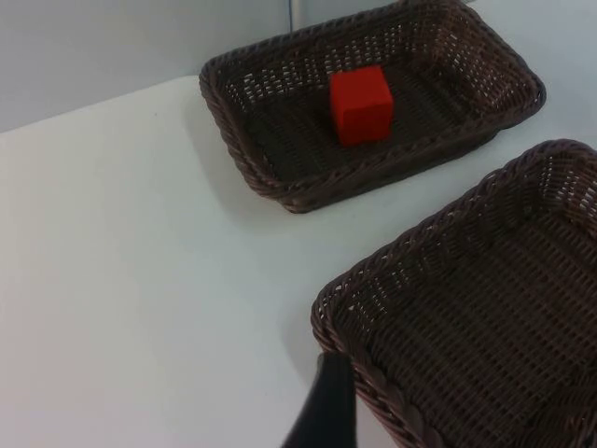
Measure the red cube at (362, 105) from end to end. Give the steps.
Actual span ≈ 6.9 cm
Edges: (355, 70), (369, 141)
Span in the image = √((369 − 355)² + (141 − 70)²) = 72 px
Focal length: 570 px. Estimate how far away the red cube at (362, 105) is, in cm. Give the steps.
Depth = focal length × actual span ÷ span in the image = 570 × 6.9 ÷ 72 = 54.6 cm
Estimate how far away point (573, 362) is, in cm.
44.4
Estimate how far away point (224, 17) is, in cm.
61.8
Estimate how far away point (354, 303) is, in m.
0.441
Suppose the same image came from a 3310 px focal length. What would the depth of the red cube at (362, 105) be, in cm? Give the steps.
Depth = focal length × actual span ÷ span in the image = 3310 × 6.9 ÷ 72 = 317.2 cm
